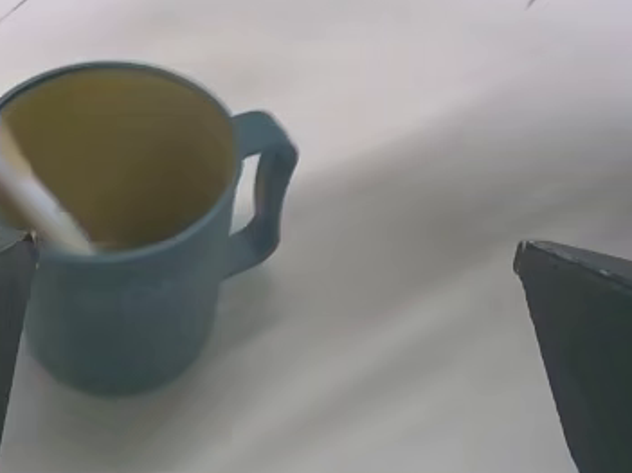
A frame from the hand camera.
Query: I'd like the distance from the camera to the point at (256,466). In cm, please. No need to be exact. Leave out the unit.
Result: 25
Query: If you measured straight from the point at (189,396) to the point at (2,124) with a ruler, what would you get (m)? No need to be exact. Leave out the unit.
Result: 0.12
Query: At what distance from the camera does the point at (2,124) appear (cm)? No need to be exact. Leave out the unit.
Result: 20
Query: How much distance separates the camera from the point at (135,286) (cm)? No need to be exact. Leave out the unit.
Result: 20
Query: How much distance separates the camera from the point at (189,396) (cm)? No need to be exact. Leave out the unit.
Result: 25
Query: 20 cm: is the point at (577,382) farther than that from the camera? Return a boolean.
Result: False
